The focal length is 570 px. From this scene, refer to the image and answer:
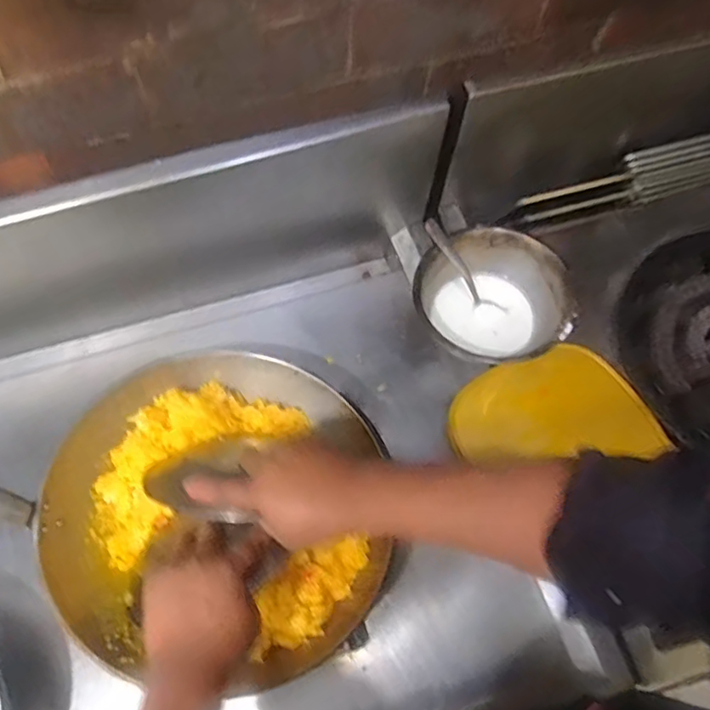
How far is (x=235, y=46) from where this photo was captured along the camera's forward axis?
570 mm

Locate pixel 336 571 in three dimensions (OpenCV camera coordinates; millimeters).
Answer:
(-20, 214, 533)

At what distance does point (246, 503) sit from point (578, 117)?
2.297 feet

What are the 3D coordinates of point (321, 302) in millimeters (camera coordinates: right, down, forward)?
(-47, -60, 747)

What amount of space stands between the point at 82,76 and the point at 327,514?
1.485 feet

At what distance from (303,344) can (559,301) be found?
304 mm

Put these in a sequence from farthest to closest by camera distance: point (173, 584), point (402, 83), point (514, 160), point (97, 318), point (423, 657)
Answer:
point (514, 160) > point (97, 318) > point (402, 83) > point (423, 657) > point (173, 584)

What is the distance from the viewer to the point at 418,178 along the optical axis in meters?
0.77

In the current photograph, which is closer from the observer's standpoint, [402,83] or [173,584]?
[173,584]

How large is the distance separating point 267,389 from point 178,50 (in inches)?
13.07

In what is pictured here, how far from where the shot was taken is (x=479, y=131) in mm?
779

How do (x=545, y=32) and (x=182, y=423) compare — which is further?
(x=545, y=32)

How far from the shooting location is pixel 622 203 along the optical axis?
30.56 inches

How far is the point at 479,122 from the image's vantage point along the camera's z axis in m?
0.77

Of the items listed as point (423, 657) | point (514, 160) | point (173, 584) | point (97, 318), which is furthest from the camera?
point (514, 160)

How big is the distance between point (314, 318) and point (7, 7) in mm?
422

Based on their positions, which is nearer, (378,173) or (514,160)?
(378,173)

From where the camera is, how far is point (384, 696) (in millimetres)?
552

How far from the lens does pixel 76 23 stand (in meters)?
0.50

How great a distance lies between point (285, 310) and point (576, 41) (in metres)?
0.44

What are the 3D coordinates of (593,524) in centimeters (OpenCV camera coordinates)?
(13.4, 9.9, 32.9)

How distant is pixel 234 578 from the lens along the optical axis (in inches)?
16.26

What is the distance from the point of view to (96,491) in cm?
57.2
